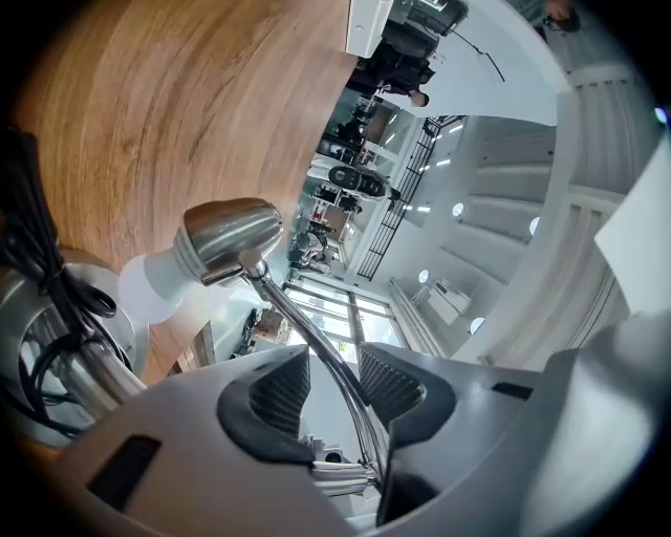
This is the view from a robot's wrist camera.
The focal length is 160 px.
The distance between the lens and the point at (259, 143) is 24.0 cm.
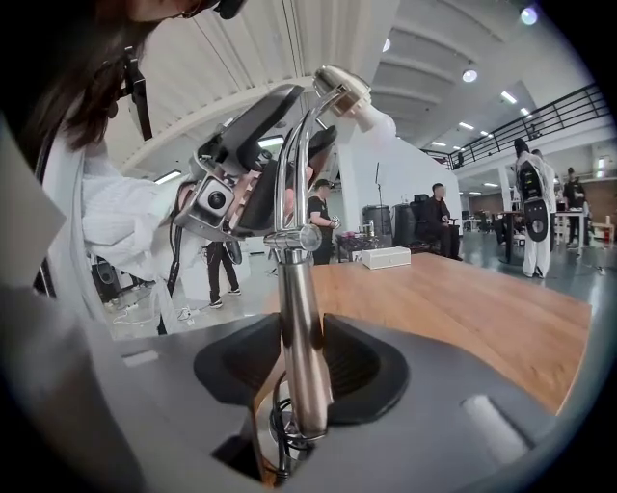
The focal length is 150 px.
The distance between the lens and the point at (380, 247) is 146.9 cm.
